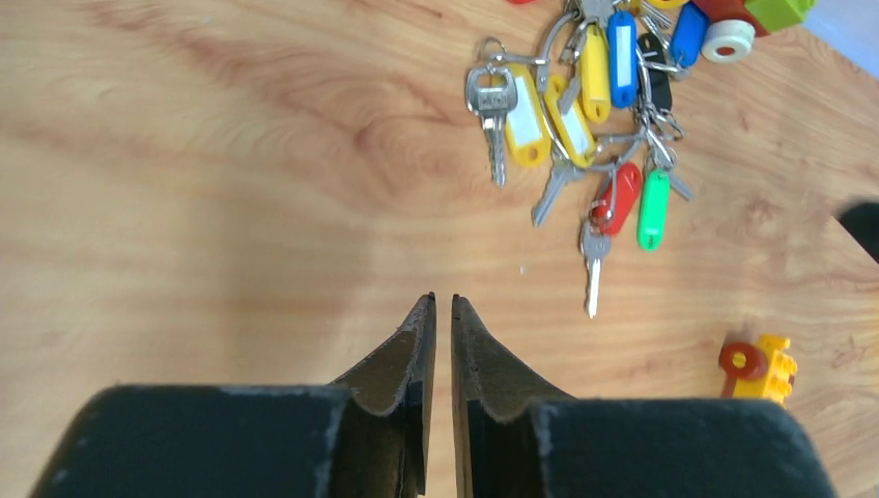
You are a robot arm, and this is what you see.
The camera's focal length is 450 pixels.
> If the blue key near (687, 38) and the silver key near (492, 101) swapped places, which way would the silver key near (492, 101) have to move across the image, left or right?
right
> If the box drawn around the blue key near (687, 38) is expanded until it covers the silver key near (492, 101) too, which vertical edge of the box stays where it was, the left or right one?
right
